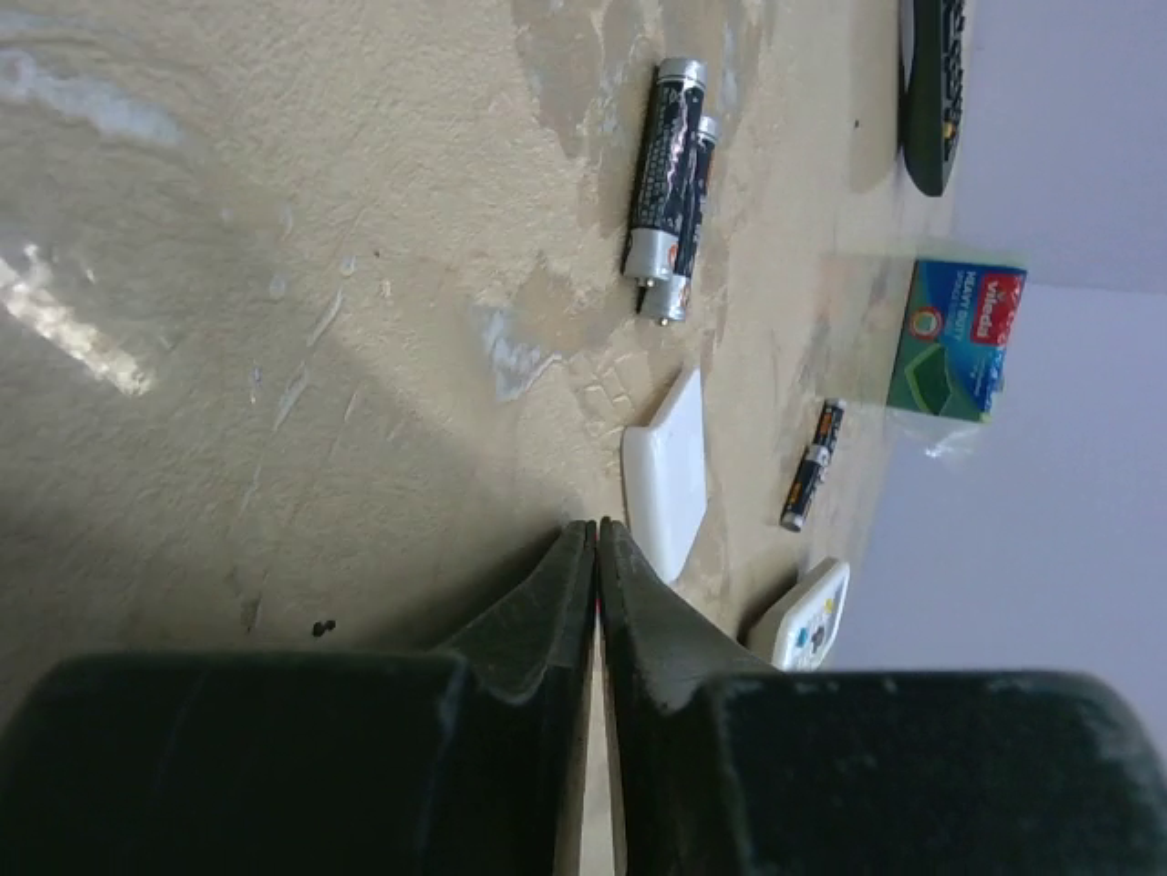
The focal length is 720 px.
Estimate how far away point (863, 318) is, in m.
0.398
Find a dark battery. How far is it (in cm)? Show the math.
Pixel: (679, 90)
Opposite edges: (647, 285), (684, 58)
Span in the image = √((684 - 647)² + (285 - 58)²) = 230 px
Real span ≈ 4.3 cm
Distance = focal length · real span / span in the image = 720 · 4.3 / 230 = 13.5 cm
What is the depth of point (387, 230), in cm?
9.0
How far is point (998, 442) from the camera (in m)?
0.694
